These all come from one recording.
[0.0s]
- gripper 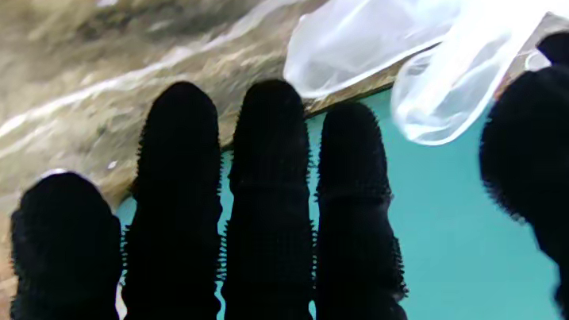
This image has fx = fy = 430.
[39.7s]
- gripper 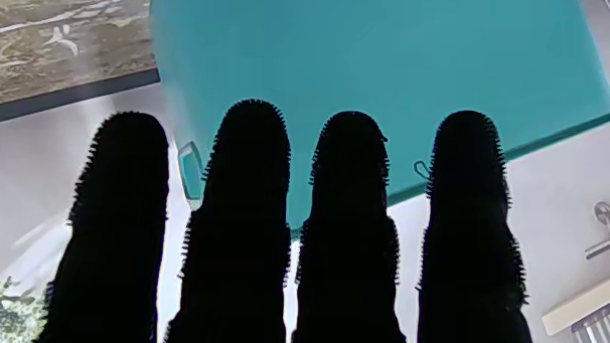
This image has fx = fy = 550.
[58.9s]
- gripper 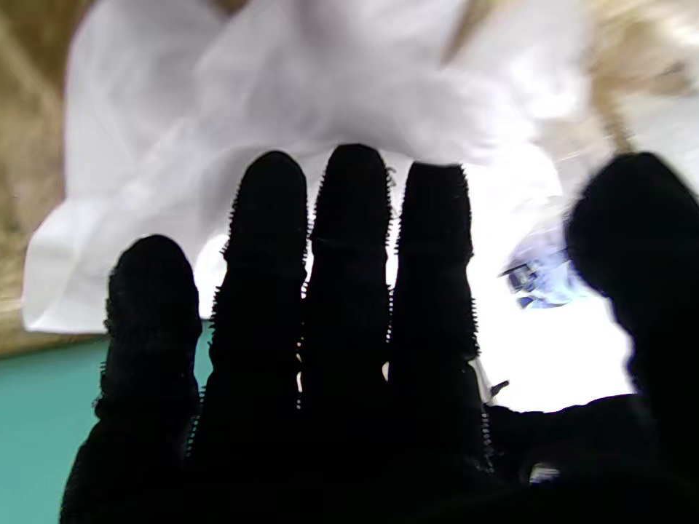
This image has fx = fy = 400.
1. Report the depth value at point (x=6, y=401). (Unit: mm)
200
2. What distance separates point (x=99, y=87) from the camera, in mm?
75
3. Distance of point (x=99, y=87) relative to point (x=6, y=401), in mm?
212
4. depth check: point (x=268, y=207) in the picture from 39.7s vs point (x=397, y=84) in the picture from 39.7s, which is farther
point (x=397, y=84) in the picture from 39.7s
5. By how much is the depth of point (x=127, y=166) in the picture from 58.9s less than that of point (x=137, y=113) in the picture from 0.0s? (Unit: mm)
46
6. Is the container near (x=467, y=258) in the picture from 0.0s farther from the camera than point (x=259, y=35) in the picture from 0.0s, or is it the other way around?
container near (x=467, y=258) in the picture from 0.0s
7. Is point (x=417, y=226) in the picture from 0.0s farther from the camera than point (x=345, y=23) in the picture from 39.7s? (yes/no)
no
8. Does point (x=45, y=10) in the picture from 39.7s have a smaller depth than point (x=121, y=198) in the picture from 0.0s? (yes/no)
no
